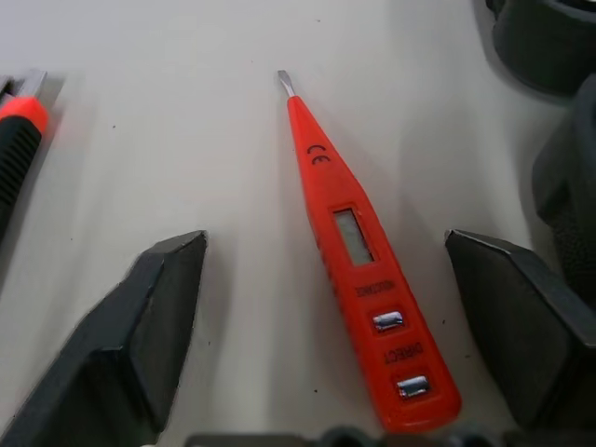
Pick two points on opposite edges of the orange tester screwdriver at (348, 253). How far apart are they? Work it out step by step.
True span ≈ 1.7 cm
Endpoints: (324, 265), (386, 236)
Apparent span = √((386 − 324)² + (265 − 236)²) = 68 px
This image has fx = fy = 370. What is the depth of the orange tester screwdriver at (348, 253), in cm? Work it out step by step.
Distance = focal length × true span / apparent span = 370 × 1.7 / 68 = 9.2 cm
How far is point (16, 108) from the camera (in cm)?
12.3
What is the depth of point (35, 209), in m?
0.114
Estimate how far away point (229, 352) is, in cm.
9.0
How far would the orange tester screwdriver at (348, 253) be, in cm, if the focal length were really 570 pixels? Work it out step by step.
Distance = focal length × true span / apparent span = 570 × 1.7 / 68 = 14.2 cm
